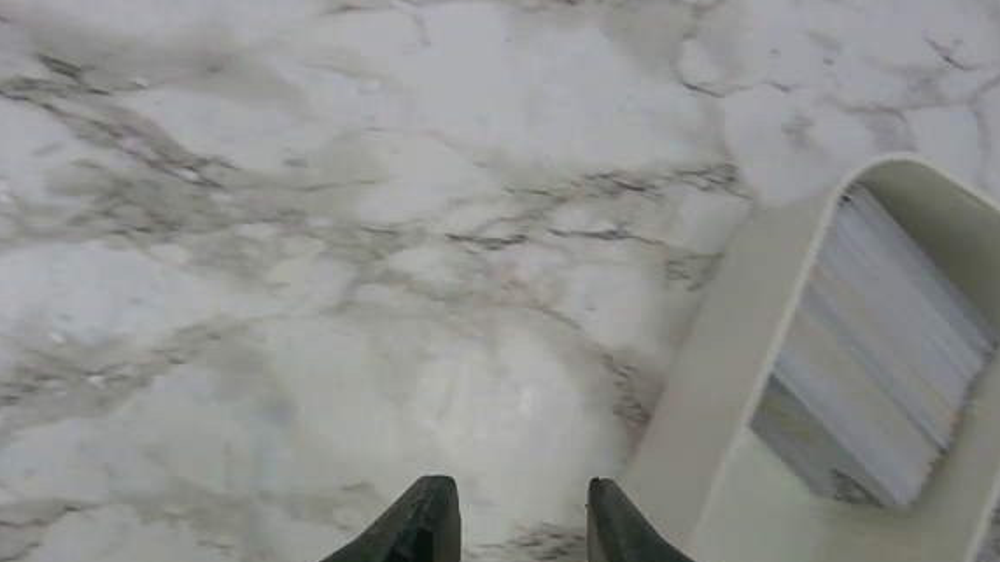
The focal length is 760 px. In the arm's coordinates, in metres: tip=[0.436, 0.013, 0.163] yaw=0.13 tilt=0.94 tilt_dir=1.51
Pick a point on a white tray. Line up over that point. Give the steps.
White tray: at (829, 559)
Spot straight below the gripper: (436, 463)
Gap right in the picture ≈ 0.163 m
Gap up in the picture ≈ -0.042 m
Picture right, in the arm's axes = (cos(yaw), sin(yaw)) = (cos(0.13), sin(0.13)) = (0.992, 0.130)
Picture up, in the arm's axes = (-sin(yaw), cos(yaw)) = (-0.130, 0.992)
Move = gap right · picture right + gap up · picture up = 0.163 · (0.992, 0.130) + (-0.042) · (-0.130, 0.992) = (0.167, -0.020) m
Goal = tip + move = (0.436, 0.013) + (0.167, -0.020) = (0.603, -0.007) m
Length of the move = √(0.167² + (-0.020)²) = 0.168 m
Lined up already (within 0.02 m)? 0.168 ≥ 0.02, so no
